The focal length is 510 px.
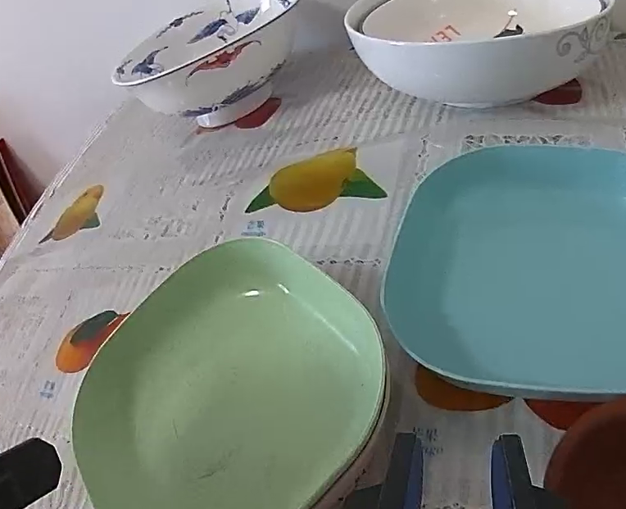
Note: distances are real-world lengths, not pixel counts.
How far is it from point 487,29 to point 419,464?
0.39m

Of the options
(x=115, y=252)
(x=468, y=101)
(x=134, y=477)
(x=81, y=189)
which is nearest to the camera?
(x=134, y=477)

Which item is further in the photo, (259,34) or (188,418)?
(259,34)

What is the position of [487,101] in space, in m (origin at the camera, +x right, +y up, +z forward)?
(0.107, 0.102, 0.303)

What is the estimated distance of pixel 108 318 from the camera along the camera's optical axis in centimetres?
31.1

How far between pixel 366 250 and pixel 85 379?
0.531 ft

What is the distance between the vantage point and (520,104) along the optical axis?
320mm

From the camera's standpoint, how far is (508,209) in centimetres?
24.4

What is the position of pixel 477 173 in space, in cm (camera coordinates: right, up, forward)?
(8.4, 4.4, 25.2)

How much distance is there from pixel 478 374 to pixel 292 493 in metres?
0.09

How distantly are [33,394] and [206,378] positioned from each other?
0.16 metres

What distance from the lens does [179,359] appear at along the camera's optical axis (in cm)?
24.8

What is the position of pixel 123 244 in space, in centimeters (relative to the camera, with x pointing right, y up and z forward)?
(-14.3, 1.1, 36.0)

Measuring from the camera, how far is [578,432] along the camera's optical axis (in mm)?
138

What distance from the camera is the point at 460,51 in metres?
0.27

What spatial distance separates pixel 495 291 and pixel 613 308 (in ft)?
0.18

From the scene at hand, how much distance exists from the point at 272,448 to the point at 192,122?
13.87 inches

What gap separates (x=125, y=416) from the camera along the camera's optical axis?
0.23 metres

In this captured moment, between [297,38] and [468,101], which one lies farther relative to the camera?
[297,38]

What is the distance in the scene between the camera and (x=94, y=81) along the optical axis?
61.6 cm

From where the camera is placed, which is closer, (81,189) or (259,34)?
(259,34)

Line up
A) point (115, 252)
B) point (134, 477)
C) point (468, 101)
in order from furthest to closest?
point (115, 252), point (468, 101), point (134, 477)

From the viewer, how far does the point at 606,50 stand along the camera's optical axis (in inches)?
13.79
